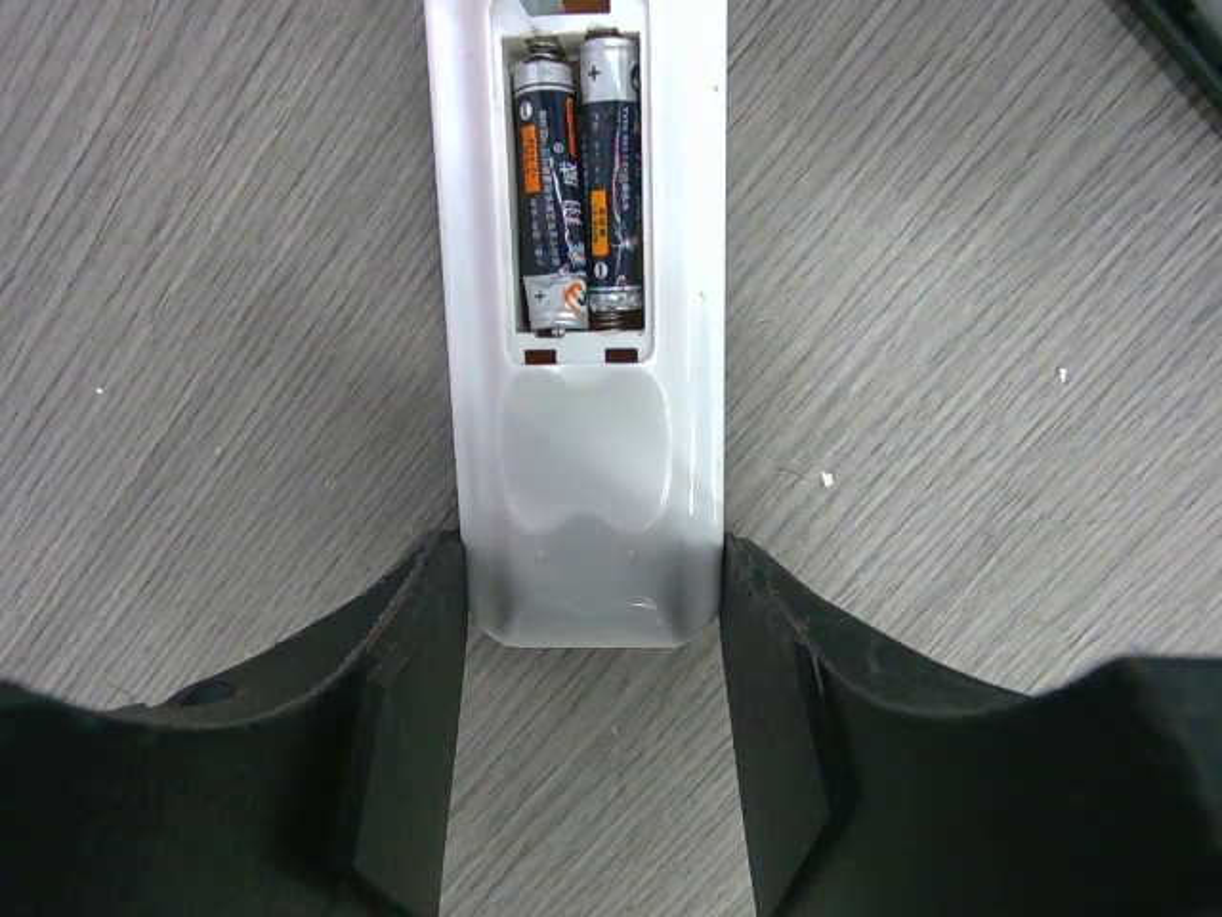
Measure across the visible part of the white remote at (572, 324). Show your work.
Real size ≈ 4.7 cm
Edge pixels: (447, 324), (724, 324)
Size in the image = 724 - 447 = 277 px
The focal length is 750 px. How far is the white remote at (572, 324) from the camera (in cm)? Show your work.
Distance from the camera = focal length * real size / size in the image = 750 * 4.7 / 277 = 12.7 cm
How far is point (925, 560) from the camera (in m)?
0.153
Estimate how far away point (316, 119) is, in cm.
13.7
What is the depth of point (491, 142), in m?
0.119
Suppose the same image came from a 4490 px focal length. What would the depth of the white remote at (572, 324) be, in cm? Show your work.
Distance from the camera = focal length * real size / size in the image = 4490 * 4.7 / 277 = 76.2 cm
